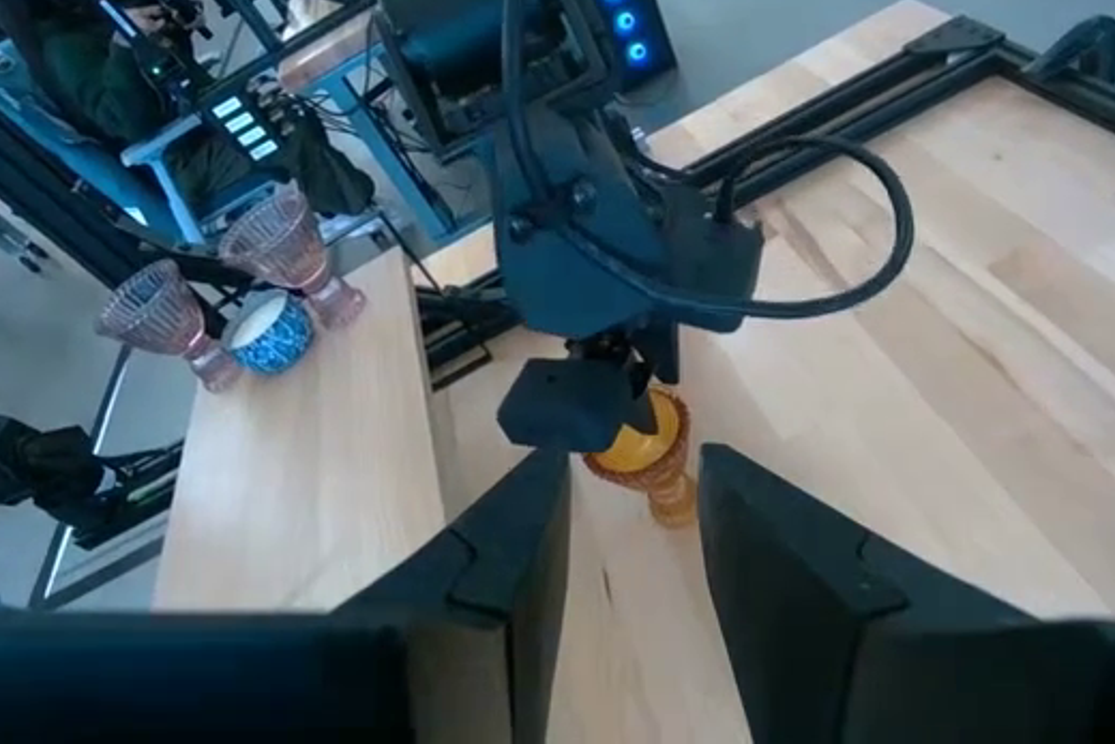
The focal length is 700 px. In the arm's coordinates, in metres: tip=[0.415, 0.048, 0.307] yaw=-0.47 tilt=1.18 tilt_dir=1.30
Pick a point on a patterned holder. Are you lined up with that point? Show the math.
Patterned holder: pixel (271, 247)
Going straight down, the gripper lands: below the image
Gap right in the image ~ -0.279 m
Gap up in the image ~ 0.317 m
Image right, in the arm's axes = (cos(yaw), sin(yaw)) = (cos(-0.47), sin(-0.47)) = (0.892, -0.453)
Image up, in the arm's axes = (-sin(yaw), cos(yaw)) = (0.453, 0.892)
Move = gap right * image right + gap up * image up = -0.279 * (0.892, -0.453) + 0.317 * (0.453, 0.892) = (-0.105, 0.409) m
Target = tip + move = (0.415, 0.048) + (-0.105, 0.409) = (0.310, 0.457) m
Length of the move = sqrt((-0.105)**2 + 0.409**2) = 0.422 m
Lined up (within 0.02 m)? 0.422 >= 0.02, so no
